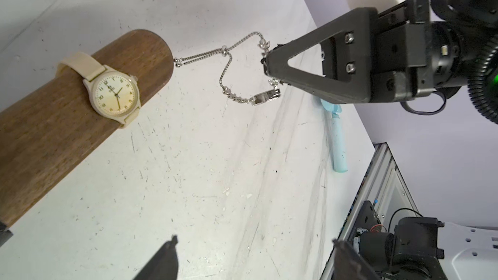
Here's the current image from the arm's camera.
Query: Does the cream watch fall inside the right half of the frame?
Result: no
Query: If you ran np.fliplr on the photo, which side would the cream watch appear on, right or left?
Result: right
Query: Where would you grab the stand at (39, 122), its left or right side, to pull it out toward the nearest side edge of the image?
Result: left
